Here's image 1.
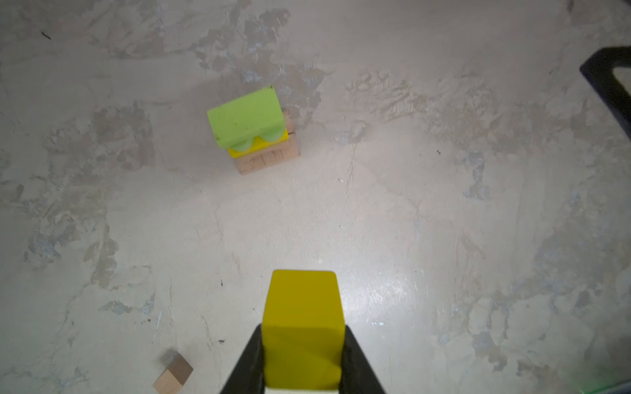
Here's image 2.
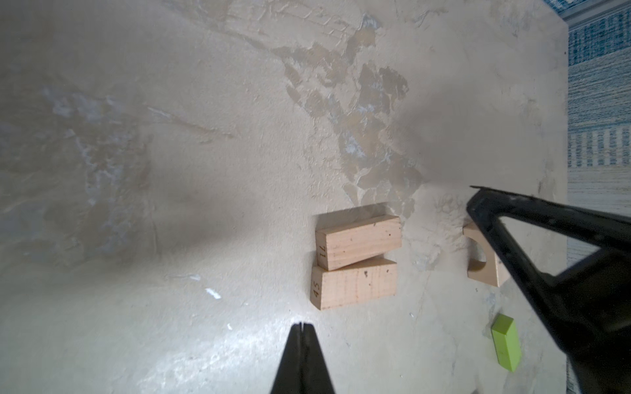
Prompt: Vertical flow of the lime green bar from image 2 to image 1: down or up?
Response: up

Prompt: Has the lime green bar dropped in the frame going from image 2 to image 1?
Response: no

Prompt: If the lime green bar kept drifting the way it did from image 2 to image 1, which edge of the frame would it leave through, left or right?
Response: left

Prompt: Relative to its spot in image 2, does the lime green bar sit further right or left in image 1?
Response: left

